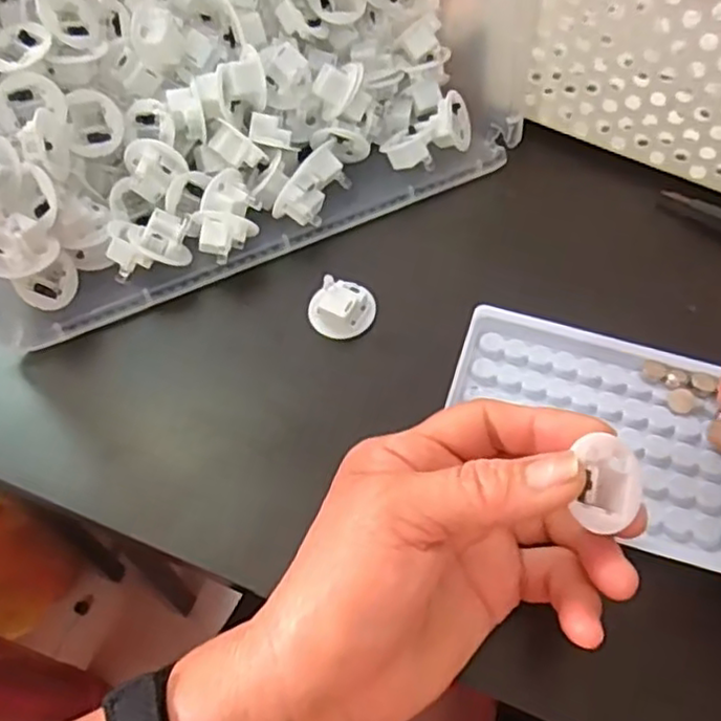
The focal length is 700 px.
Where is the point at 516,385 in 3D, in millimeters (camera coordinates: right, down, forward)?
(72, 11, 325)

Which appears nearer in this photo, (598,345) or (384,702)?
(384,702)

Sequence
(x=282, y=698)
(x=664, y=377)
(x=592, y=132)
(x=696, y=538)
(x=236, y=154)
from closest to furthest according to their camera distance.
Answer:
(x=282, y=698) → (x=696, y=538) → (x=664, y=377) → (x=236, y=154) → (x=592, y=132)

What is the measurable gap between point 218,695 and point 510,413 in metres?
0.139

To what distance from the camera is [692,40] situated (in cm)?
33.1

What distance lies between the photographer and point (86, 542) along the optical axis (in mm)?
938

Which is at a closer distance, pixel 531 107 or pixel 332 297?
pixel 332 297

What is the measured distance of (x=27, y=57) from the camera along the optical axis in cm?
34.2

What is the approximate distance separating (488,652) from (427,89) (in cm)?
30.2

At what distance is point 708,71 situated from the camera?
1.105ft

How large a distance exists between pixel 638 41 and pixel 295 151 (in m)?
0.183

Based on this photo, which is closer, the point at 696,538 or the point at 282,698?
the point at 282,698

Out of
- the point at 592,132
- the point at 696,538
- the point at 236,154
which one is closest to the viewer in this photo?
the point at 696,538

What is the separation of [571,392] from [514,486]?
0.378 feet

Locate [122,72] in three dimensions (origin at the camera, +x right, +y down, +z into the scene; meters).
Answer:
(-0.126, -0.152, 0.370)

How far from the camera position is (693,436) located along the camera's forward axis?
311mm

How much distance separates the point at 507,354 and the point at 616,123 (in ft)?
0.517

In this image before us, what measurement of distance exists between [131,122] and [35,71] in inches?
1.96

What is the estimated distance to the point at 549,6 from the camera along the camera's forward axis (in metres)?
0.356

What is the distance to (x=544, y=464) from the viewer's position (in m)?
0.225

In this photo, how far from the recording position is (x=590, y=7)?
1.126 ft

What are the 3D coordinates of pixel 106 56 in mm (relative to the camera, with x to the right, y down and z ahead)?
(-133, -159, 367)

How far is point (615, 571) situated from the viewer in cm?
23.5
